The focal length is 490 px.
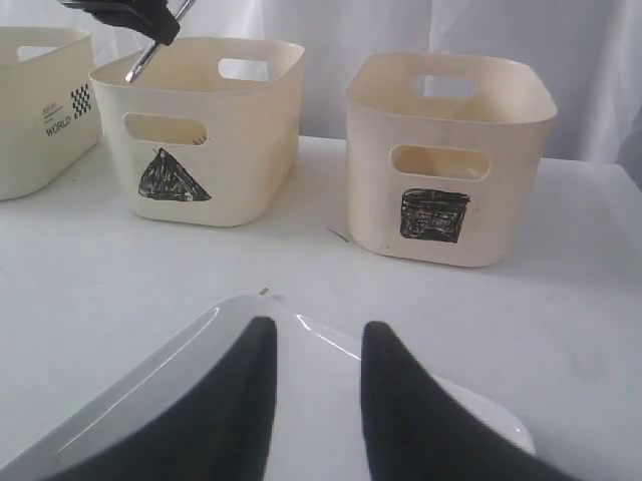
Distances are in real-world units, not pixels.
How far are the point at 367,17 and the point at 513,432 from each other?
0.600m

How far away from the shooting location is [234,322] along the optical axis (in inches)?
15.70

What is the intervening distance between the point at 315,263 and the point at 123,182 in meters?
0.221

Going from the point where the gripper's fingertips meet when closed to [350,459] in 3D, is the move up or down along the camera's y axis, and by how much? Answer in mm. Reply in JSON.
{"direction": "down", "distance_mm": 111}

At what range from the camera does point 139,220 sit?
0.538 metres

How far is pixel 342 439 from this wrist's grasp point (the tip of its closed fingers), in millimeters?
215

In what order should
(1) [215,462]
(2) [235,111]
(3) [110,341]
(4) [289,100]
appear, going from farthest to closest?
(4) [289,100]
(2) [235,111]
(3) [110,341]
(1) [215,462]

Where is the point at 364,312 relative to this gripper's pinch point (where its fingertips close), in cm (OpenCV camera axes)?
(3.8, 4.5, 29.0)

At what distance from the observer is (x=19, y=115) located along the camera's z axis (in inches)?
21.29

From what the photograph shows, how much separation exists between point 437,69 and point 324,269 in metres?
0.309

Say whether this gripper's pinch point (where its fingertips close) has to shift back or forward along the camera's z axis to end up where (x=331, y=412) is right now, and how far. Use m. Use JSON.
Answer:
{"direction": "forward", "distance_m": 0.205}

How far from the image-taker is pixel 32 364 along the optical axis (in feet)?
1.182

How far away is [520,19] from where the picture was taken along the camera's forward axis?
698mm

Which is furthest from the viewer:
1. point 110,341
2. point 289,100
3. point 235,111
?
point 289,100

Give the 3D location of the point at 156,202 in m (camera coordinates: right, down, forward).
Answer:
(-0.170, -0.017, 0.518)

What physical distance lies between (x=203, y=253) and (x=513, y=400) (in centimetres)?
30.0

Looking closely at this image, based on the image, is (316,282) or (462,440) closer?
(462,440)

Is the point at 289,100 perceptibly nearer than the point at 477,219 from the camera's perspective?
No

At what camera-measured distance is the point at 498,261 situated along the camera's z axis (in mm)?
470

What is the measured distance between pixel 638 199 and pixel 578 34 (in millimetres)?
262

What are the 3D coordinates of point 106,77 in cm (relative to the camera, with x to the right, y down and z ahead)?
(-21.9, -14.6, 51.3)

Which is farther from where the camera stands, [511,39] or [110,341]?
[511,39]

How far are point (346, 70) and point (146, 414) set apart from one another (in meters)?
0.600

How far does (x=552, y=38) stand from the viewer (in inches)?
27.89

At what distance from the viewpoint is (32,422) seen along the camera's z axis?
318 mm

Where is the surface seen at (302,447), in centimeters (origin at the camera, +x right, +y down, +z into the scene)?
(-1.1, 13.9, 30.3)

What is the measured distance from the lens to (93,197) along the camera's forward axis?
583 mm
